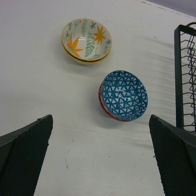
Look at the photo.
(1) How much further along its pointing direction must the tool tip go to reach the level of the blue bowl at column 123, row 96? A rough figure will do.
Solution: around 0.19 m
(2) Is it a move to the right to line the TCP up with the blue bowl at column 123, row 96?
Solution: yep
